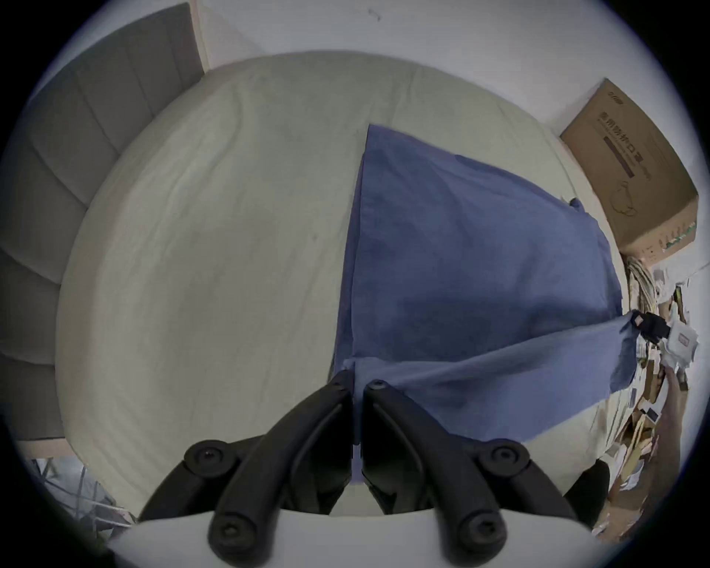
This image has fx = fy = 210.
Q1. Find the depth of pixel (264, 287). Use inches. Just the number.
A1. 6.1

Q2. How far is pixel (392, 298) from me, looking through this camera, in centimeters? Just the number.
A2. 17.6

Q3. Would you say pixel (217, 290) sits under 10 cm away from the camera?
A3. nope

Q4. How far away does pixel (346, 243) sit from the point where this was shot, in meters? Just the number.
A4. 0.173

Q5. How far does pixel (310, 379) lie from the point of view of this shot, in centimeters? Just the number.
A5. 13.9

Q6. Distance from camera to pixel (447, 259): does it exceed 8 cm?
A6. yep

